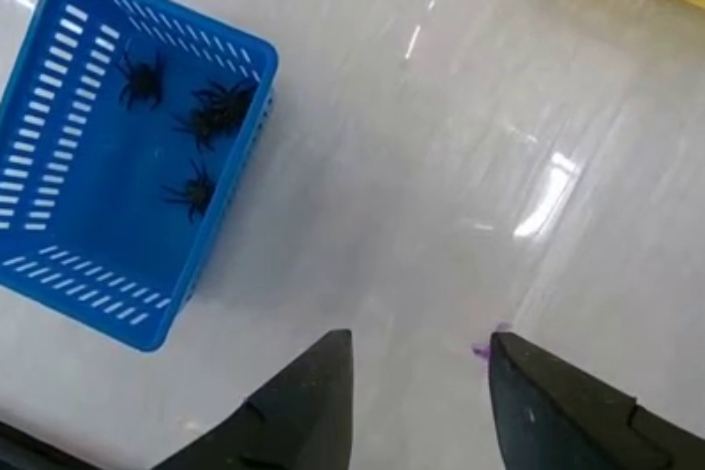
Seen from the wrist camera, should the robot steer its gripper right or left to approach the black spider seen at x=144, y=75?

left

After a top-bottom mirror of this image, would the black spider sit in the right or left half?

left

